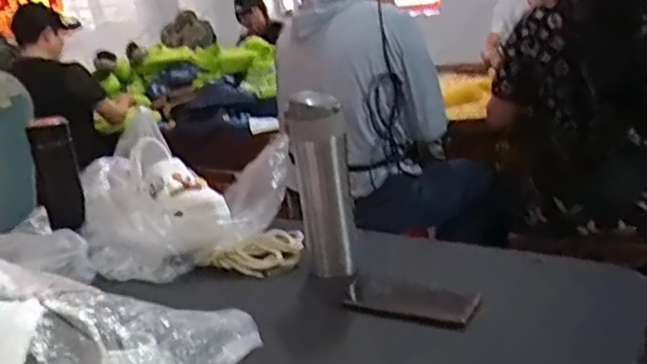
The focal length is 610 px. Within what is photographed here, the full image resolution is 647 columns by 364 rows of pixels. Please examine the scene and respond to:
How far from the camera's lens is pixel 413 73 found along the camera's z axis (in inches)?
53.96

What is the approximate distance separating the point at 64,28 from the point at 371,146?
1.476 m

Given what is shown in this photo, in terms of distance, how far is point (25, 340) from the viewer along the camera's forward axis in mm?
377

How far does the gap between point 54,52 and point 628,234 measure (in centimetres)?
199.2

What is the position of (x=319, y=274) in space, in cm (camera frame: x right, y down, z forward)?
(-0.5, 11.7, 77.5)

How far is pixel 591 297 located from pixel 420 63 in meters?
0.767

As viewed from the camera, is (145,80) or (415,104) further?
(145,80)

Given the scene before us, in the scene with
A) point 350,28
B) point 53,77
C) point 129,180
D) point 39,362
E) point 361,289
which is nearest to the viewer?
point 39,362

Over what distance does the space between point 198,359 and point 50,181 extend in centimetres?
66.2

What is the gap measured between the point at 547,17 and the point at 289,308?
914mm

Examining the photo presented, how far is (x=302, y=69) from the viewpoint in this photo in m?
1.447

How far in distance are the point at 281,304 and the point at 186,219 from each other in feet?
0.652

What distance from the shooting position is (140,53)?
2775 millimetres

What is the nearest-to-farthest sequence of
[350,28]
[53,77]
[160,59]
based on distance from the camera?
[350,28] < [53,77] < [160,59]

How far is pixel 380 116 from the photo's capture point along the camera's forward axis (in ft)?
4.633

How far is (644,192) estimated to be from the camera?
57.77 inches

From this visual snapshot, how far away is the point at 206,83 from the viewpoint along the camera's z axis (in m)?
2.405

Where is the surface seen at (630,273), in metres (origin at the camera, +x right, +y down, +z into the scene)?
(0.346, 0.103, 0.692)

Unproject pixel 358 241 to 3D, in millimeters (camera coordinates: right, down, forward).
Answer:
(45, 75, 773)

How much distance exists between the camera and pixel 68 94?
213.8 cm

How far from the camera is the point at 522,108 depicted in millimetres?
1504

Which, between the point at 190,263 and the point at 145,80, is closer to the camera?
the point at 190,263

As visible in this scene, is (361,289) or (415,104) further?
(415,104)
